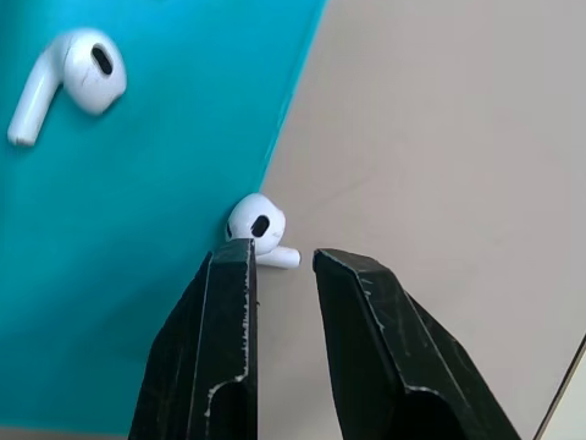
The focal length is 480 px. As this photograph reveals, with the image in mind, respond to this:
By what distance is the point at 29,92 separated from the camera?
0.326 feet

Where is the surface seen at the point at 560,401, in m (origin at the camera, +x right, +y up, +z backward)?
(0.118, -0.080, -0.219)

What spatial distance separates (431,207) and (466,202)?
1.5 cm

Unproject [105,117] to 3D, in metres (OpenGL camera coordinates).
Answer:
(-0.044, 0.024, -0.111)

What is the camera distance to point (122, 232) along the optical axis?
0.120 meters

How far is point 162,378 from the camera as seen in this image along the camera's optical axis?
0.062m

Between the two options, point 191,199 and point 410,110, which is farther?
point 410,110

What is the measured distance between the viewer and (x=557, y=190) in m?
0.185

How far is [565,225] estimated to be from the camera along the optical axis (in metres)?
0.192

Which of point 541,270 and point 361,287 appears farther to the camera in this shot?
point 541,270

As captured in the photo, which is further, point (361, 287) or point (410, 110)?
point (410, 110)

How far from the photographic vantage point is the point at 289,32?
124mm

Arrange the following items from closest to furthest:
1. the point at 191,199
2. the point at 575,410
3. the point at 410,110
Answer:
the point at 191,199
the point at 410,110
the point at 575,410

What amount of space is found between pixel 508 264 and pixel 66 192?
15.4 cm

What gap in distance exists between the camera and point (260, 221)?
0.408 ft

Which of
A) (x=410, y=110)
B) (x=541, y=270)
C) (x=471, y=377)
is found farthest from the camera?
(x=541, y=270)

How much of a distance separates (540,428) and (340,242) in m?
0.145

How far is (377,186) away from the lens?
0.151 metres

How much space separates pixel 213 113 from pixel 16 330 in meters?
0.073

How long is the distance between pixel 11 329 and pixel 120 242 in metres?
0.034

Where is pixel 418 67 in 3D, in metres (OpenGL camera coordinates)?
(0.037, 0.045, -0.146)

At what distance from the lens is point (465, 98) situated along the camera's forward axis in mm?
157
